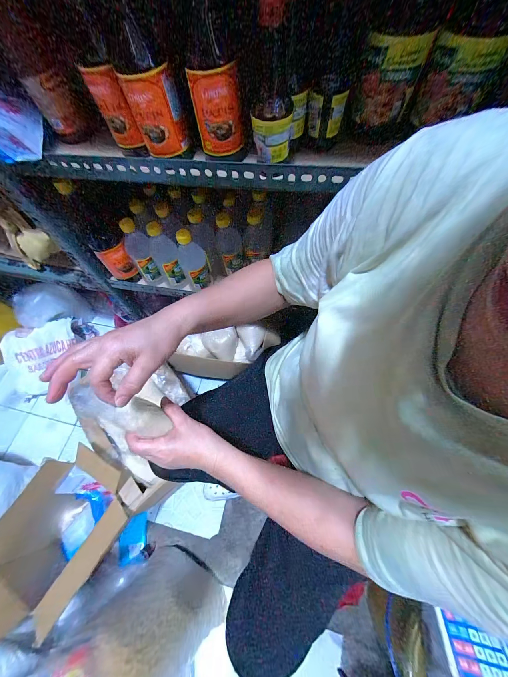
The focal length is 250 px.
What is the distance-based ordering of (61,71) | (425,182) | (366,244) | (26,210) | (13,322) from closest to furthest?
(425,182) → (366,244) → (61,71) → (26,210) → (13,322)

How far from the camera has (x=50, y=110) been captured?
36.9 cm

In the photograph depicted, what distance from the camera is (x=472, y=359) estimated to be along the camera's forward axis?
0.177 meters

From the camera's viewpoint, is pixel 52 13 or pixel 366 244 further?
pixel 52 13

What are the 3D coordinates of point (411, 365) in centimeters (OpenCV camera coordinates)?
(12.7, 2.2, 20.3)

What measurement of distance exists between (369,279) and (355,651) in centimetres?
91.9

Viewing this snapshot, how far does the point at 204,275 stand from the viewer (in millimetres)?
602

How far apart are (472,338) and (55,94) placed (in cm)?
58.1

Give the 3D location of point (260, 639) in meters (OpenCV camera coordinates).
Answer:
(0.010, 0.482, 0.400)

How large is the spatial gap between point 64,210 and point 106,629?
0.788 metres

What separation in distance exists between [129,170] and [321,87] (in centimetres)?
27.3

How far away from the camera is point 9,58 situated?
31.9 centimetres

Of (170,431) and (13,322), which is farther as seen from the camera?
(13,322)

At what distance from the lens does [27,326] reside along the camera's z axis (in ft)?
3.030

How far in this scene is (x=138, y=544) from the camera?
73.9 cm

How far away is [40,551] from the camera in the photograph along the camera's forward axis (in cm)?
63.0

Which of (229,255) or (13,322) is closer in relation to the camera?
(229,255)

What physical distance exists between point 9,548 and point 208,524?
48.0 centimetres

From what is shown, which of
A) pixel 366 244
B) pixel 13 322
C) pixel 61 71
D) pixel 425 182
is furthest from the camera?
pixel 13 322

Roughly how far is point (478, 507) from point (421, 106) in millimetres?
422

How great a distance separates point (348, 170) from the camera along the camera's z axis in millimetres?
305

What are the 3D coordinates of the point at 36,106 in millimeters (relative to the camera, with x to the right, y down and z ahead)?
(-318, -340, 366)

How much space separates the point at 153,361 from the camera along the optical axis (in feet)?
0.908
